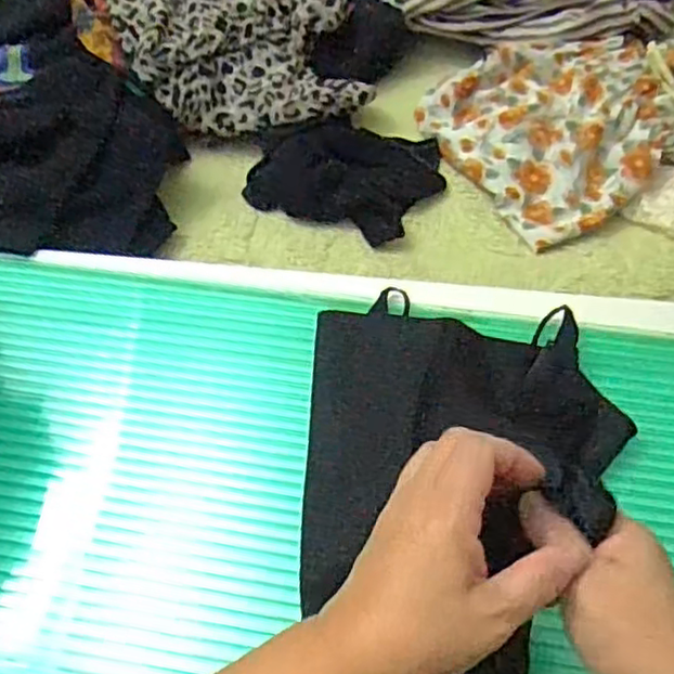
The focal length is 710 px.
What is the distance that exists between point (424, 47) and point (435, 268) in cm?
29.5

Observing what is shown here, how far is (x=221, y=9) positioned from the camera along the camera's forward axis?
2.595 ft

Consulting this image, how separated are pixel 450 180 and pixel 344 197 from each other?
0.113 metres

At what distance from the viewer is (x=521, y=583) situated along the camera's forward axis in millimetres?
308

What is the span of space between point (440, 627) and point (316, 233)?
47.9 cm

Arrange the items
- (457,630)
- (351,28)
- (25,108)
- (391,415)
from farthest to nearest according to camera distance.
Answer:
(351,28), (25,108), (391,415), (457,630)

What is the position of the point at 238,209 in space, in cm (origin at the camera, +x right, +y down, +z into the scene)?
(-10.0, -13.0, 72.5)

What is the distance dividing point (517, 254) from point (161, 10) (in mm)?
455

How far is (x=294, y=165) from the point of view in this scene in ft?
2.371

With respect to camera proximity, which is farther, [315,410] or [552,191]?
[552,191]

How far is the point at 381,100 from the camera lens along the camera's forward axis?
783 mm

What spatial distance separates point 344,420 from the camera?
53.2cm

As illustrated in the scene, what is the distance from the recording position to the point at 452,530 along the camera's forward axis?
11.94 inches

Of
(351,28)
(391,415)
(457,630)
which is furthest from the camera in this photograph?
(351,28)

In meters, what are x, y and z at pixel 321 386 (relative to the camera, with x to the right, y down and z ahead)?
(-0.012, 0.038, 0.549)

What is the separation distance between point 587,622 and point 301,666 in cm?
12.7

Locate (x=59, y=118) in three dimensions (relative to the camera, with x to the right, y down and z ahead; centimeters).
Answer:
(-26.3, -20.7, 67.5)

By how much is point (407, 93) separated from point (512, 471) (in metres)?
0.561

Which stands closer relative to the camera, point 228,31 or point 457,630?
point 457,630

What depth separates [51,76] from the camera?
0.725 metres

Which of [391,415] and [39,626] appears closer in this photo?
[391,415]

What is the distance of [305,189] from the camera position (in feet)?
2.365

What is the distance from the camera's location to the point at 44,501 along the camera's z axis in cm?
75.5
